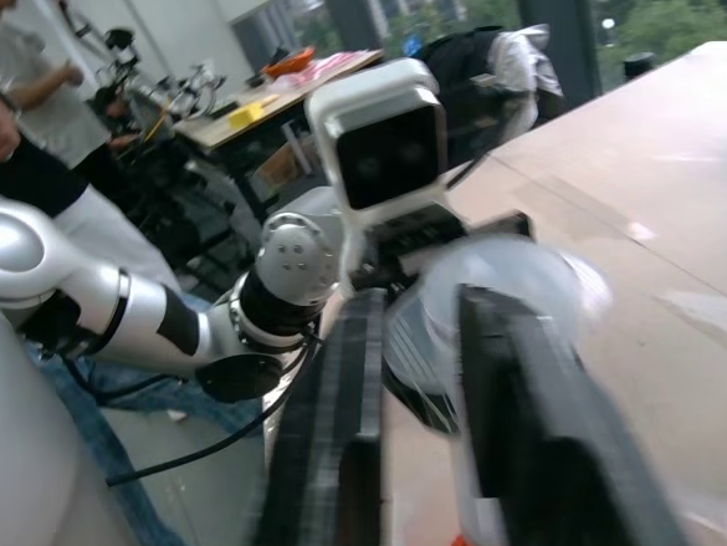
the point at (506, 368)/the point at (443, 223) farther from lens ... The point at (443, 223).
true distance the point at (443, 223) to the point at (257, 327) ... 19.2cm.
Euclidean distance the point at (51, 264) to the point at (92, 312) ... 3.8cm.
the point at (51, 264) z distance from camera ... 28.1cm.
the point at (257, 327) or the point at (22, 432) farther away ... The point at (257, 327).
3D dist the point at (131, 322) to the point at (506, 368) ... 30.0cm.
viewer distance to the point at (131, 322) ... 31.8cm.
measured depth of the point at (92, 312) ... 30.2cm.
